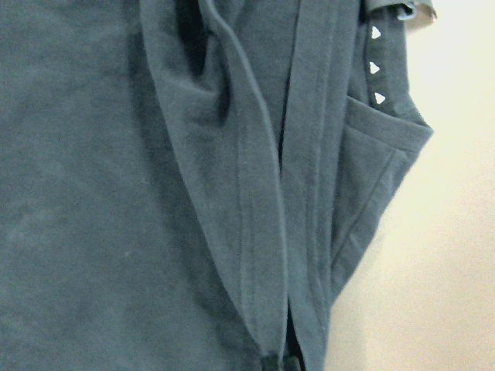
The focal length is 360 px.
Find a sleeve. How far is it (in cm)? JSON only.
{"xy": [385, 133], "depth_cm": 20.9}
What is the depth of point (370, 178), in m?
0.21
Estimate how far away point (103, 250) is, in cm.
18.3
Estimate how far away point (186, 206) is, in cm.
19.2
